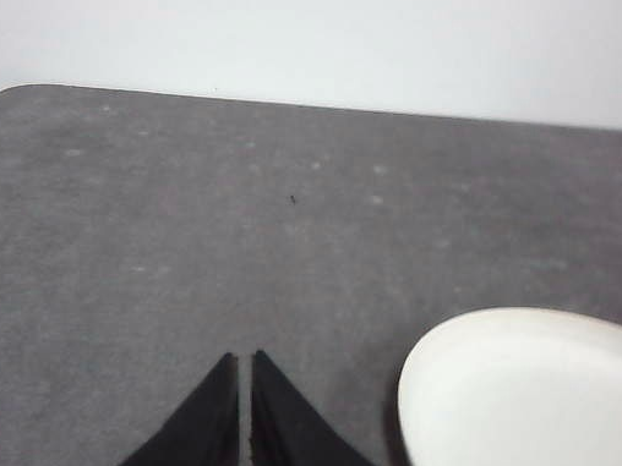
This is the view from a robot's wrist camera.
Along the gripper's own axes, the white plate seen at (517, 414) is offset from the fingertips by 14.2 cm to the right, 12.1 cm down and 13.8 cm forward.
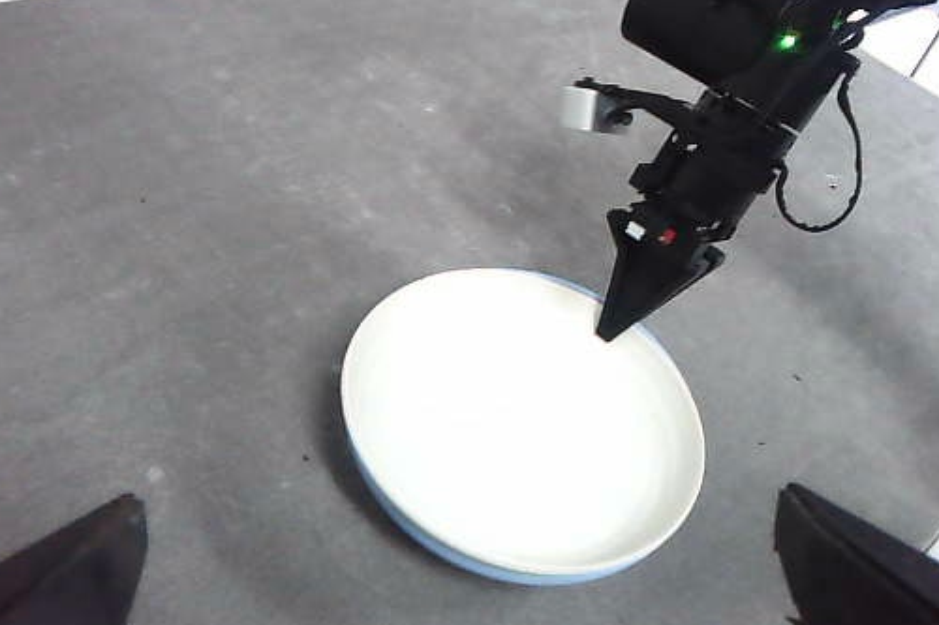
Along the gripper's own axes, the blue plate seen at (417, 532) is offset from the fingertips by 2.5 cm to the left, 18.5 cm down and 25.8 cm forward.
